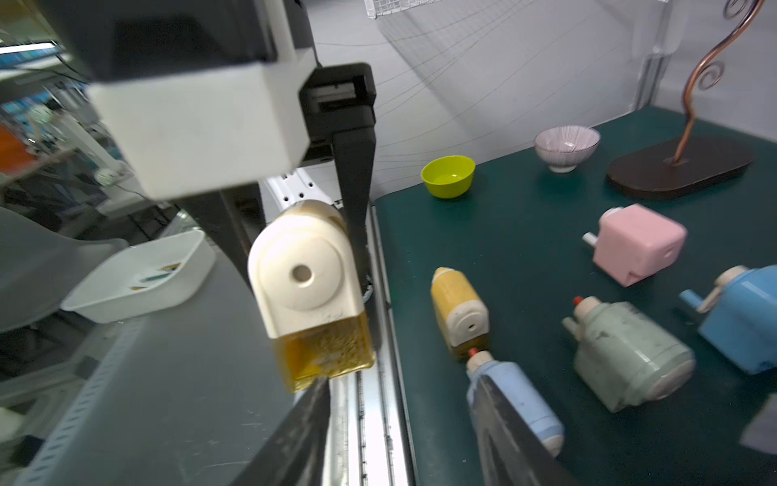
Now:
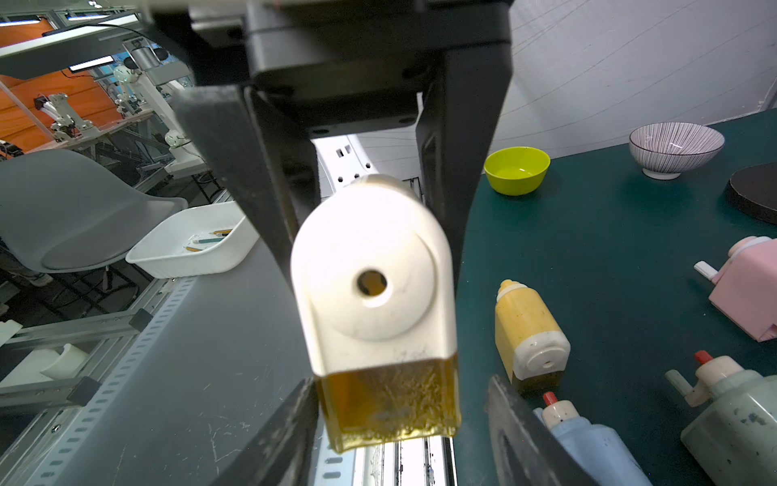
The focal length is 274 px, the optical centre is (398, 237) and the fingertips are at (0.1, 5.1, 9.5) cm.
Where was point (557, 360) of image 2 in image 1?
[478, 323]
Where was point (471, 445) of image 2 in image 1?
[423, 410]
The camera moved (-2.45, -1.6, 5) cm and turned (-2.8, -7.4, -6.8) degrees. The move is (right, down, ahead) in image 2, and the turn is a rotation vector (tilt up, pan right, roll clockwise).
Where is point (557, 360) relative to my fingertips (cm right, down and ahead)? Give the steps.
In image 1: (478, 323)
Lens distortion: small
Without the rotation = (478, 323) rotated by (2.8, 7.4, 6.8) degrees = (506, 323)
Disparity in x = 506 - 557 = -51 px
Pixels from centre = 506 - 398 = 108 px
Depth = (focal length · move right - pixels from centre · move ahead) / disparity = (274 · (-2.45) - 108 · 5) / (-51) = (-671.3 - 540) / (-51) = -1211.3 / (-51) = 23.8 cm
Right of the camera ≈ 13.8 cm
Down from the camera ≈ 10.0 cm
Offset = (right, down, depth) - fingertips = (13.8, 10.0, 23.8) - (0.1, 5.1, 9.5) = (13.7, 4.9, 14.3) cm
Would closing now pinch that exact spot? no
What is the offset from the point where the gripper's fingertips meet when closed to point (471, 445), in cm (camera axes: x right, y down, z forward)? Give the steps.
In image 1: (423, 410)
Lens distortion: small
Without the rotation = (423, 410) rotated by (2.8, 7.4, 6.8) degrees = (438, 398)
Disparity in y = 398 - 445 = -47 px
Pixels from centre = 398 - 237 = 161 px
Depth = (focal length · move down - pixels from centre · move ahead) / disparity = (274 · (-1.6) - 161 · 5) / (-47) = (-438.4 - 805) / (-47) = -1243.4 / (-47) = 26.5 cm
Right of the camera ≈ 7.0 cm
Down from the camera ≈ 18.9 cm
Offset = (right, down, depth) - fingertips = (7.0, 18.9, 26.5) - (0.1, 5.1, 9.5) = (6.9, 13.8, 17.0) cm
Would closing now pinch that exact spot? no
